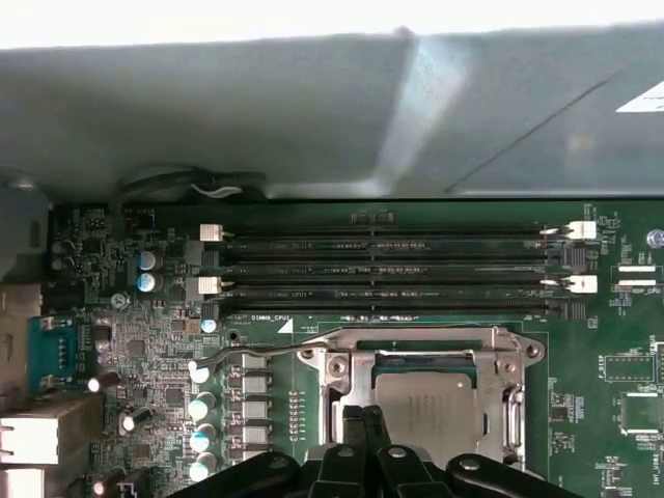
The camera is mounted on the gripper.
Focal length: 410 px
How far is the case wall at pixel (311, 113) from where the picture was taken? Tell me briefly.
The camera is 3.4 inches from the case wall at pixel (311, 113).

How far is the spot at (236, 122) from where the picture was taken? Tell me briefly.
The camera is 3.7 inches from the spot at (236, 122).

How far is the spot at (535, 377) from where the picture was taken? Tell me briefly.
The camera is 6.7 inches from the spot at (535, 377).

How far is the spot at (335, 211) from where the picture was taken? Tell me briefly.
The camera is 6.9 inches from the spot at (335, 211).

